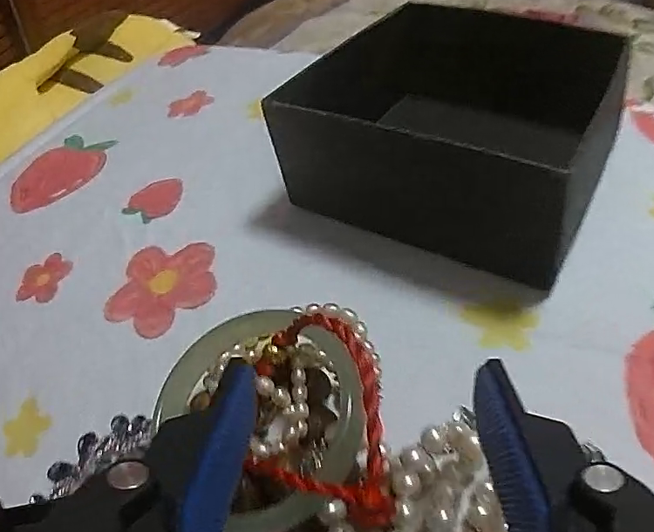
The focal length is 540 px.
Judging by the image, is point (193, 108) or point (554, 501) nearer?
point (554, 501)

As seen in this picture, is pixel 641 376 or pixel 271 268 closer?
pixel 641 376

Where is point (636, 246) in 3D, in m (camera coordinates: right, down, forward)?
(0.129, -0.007, 0.197)

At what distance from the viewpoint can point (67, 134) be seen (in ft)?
1.21

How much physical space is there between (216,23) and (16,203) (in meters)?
0.95

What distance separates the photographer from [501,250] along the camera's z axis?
0.19m

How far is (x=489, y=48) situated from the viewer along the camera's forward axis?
262mm

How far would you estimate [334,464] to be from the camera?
135mm

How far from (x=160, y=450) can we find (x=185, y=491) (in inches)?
0.49

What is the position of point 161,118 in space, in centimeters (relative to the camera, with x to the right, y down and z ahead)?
(-11.6, -10.1, 35.2)

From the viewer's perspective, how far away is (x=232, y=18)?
3.613 ft

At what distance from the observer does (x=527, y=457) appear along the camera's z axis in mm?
79

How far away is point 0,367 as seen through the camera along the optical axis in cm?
21.4

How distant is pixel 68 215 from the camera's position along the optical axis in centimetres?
28.8

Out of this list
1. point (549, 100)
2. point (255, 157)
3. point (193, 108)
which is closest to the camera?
point (549, 100)

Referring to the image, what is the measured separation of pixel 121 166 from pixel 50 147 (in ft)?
0.31

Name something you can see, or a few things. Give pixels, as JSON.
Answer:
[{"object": "pale green bangle", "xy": [185, 381]}, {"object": "red cord", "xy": [368, 376]}]

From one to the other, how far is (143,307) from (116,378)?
37mm
